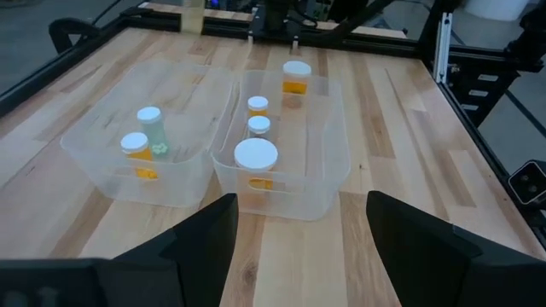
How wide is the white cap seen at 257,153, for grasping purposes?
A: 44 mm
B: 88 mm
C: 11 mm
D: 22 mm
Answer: A
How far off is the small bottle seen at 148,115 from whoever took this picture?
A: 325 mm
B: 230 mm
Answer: A
